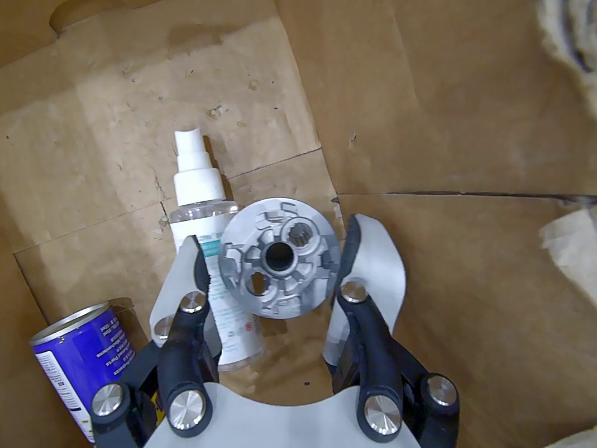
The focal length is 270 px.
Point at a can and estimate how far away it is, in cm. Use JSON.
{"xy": [85, 350], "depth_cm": 14.6}
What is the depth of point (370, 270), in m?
0.09
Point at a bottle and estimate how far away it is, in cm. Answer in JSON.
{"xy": [204, 213], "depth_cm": 14.1}
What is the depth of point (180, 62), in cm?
15.8
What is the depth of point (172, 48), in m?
0.16
